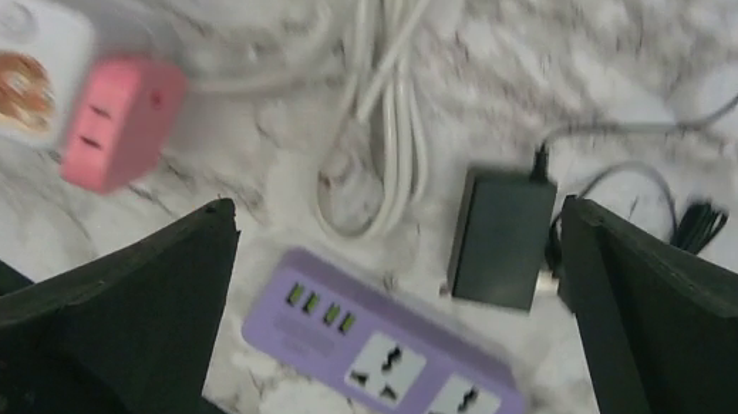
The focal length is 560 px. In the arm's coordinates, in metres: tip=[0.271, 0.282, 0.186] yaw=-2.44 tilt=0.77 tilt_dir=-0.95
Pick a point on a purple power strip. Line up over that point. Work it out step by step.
Purple power strip: at (332, 327)
Spot straight below the gripper: (391, 151)
Error right in the picture: about -0.033 m
Error up in the picture: about -0.092 m
Picture right, in the arm's axes = (cos(yaw), sin(yaw)) = (cos(-2.44), sin(-2.44)) = (-0.764, -0.645)
Picture up, in the arm's axes = (-sin(yaw), cos(yaw)) = (0.645, -0.764)
Move = error right * picture right + error up * picture up = -0.033 * (-0.764, -0.645) + (-0.092) * (0.645, -0.764) = (-0.034, 0.092) m
Target = tip + move = (0.271, 0.282) + (-0.034, 0.092) = (0.237, 0.374) m
Distance to move = sqrt((-0.034)^2 + 0.092^2) = 0.098 m
Lined up before moving (within 0.02 m)? 0.098 >= 0.02, so no
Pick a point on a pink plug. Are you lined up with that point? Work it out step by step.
Pink plug: at (127, 111)
Spot straight below the gripper: (391, 151)
Error right in the picture: about -0.105 m
Error up in the picture: about 0.026 m
Picture right, in the arm's axes = (cos(yaw), sin(yaw)) = (cos(-2.44), sin(-2.44)) = (-0.764, -0.645)
Picture up, in the arm's axes = (-sin(yaw), cos(yaw)) = (0.645, -0.764)
Move = error right * picture right + error up * picture up = -0.105 * (-0.764, -0.645) + 0.026 * (0.645, -0.764) = (0.097, 0.048) m
Target = tip + move = (0.271, 0.282) + (0.097, 0.048) = (0.368, 0.330) m
Distance to move = sqrt(0.097^2 + 0.048^2) = 0.108 m
Lined up (within 0.02 m)? 0.108 >= 0.02, so no
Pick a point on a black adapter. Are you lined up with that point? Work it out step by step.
Black adapter: at (506, 207)
Spot straight below the gripper: (391, 151)
Error right in the picture: about 0.059 m
Error up in the picture: about -0.029 m
Picture right, in the arm's axes = (cos(yaw), sin(yaw)) = (cos(-2.44), sin(-2.44)) = (-0.764, -0.645)
Picture up, in the arm's axes = (-sin(yaw), cos(yaw)) = (0.645, -0.764)
Move = error right * picture right + error up * picture up = 0.059 * (-0.764, -0.645) + (-0.029) * (0.645, -0.764) = (-0.064, -0.016) m
Target = tip + move = (0.271, 0.282) + (-0.064, -0.016) = (0.207, 0.266) m
Distance to move = sqrt((-0.064)^2 + (-0.016)^2) = 0.066 m
Lined up (within 0.02 m)? 0.066 >= 0.02, so no
